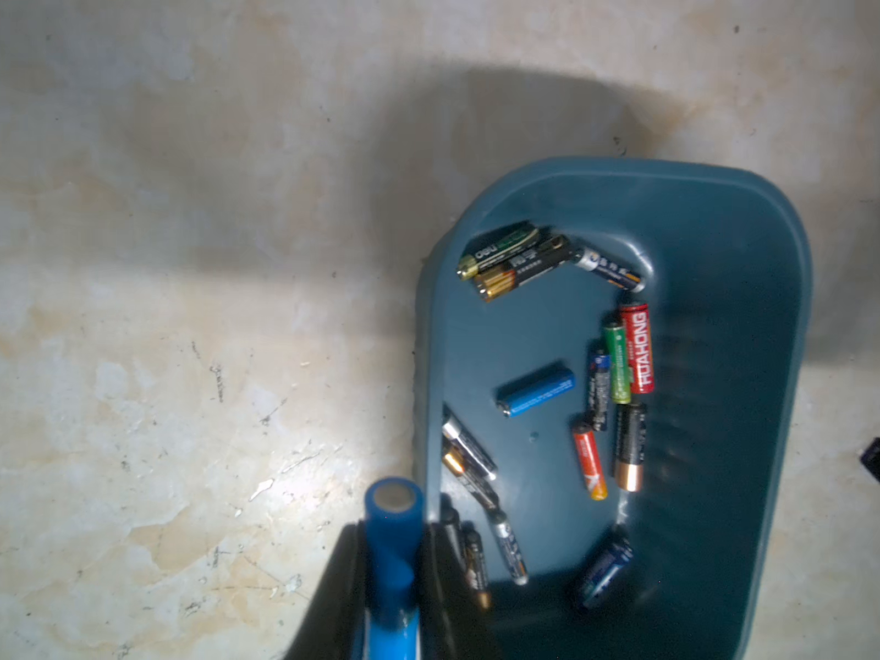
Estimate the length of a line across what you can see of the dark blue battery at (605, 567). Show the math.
Physical span ≈ 4.8 cm
Endpoints: (577, 607), (626, 539)
Span in the image = sqrt((626 - 577)^2 + (607 - 539)^2) = 84 px
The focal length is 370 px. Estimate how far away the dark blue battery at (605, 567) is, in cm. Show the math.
Depth = focal length * physical span / span in the image = 370 * 4.8 / 84 = 21.1 cm
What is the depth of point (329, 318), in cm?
17.9
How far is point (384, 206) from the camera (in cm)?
17.6
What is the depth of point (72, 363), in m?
0.16
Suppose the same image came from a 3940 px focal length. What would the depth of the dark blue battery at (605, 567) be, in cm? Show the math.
Depth = focal length * physical span / span in the image = 3940 * 4.8 / 84 = 225.1 cm
